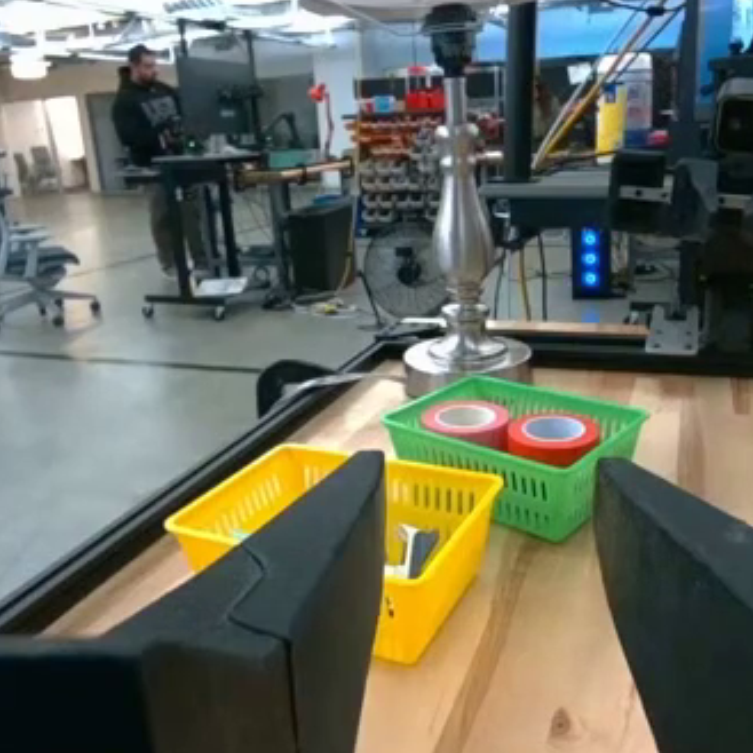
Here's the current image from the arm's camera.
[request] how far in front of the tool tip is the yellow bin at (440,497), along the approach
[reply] about 12in
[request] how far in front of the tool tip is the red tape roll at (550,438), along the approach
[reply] about 14in
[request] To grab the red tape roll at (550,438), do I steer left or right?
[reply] right
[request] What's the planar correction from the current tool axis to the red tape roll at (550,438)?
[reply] right by 3in and down by 6in
